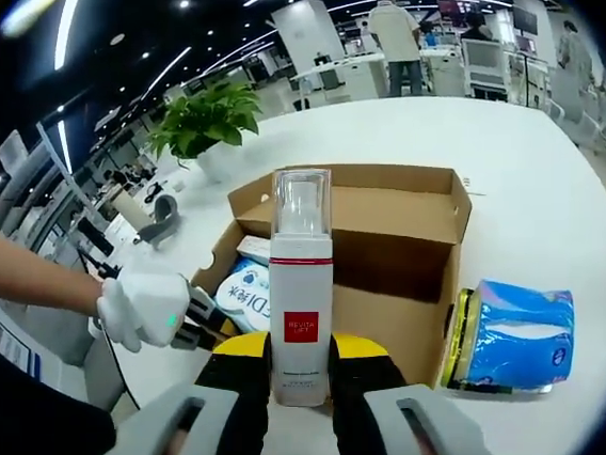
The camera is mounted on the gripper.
<question>If the image is rotated 180 degrees, which side of the potted plant near (202, 116) does the upright white pump bottle near (300, 282) end up on: left or right?</question>
<answer>left</answer>
<question>If the robot was trying to centre the potted plant near (202, 116), did its aim overshoot to the left?</question>
<answer>no</answer>
<question>If the rule is 'grab the potted plant near (202, 116) unless it is closer to the camera than the wipes near (244, 293)', should the potted plant near (202, 116) be grabbed?</question>
<answer>yes</answer>
